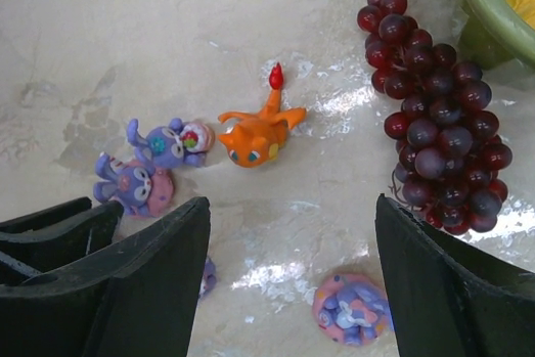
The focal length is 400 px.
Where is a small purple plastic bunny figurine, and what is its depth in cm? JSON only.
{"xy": [128, 184], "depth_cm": 33.2}
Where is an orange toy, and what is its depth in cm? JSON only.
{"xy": [256, 140], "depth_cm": 29.9}
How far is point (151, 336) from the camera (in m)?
0.09
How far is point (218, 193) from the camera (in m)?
0.37
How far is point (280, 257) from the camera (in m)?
0.36
